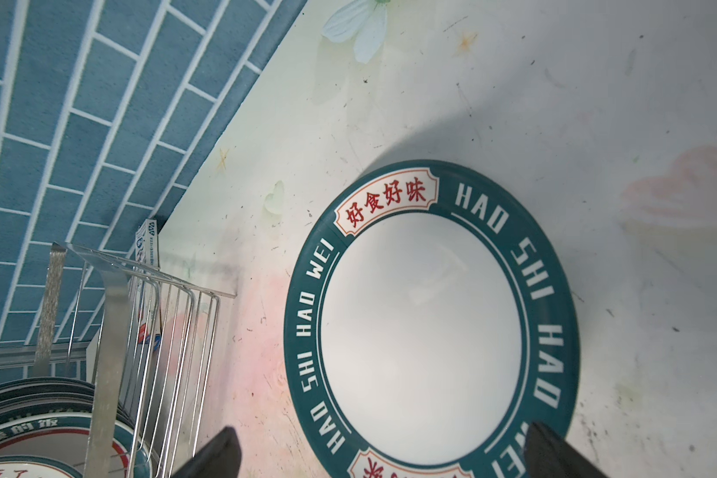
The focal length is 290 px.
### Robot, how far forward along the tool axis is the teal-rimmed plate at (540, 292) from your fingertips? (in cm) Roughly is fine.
About 4 cm.

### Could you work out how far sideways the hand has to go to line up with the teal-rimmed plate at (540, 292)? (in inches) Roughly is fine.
About 3 in right.

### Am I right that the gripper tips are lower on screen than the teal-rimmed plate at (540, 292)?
Yes.

